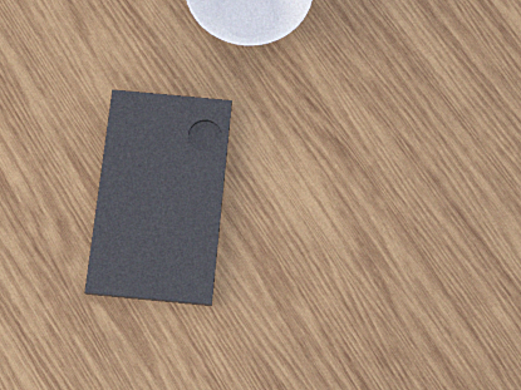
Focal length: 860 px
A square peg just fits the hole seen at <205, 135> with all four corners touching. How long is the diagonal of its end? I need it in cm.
2.6 centimetres.
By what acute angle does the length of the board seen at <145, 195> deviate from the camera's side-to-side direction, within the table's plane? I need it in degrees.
85°.
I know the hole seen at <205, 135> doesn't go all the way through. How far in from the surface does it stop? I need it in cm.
0.4 centimetres.
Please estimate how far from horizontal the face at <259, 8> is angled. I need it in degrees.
0°.
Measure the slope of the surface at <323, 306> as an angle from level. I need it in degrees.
0°.
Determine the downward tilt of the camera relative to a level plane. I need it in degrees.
73°.
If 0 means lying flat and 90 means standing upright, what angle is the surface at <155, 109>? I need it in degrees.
0°.
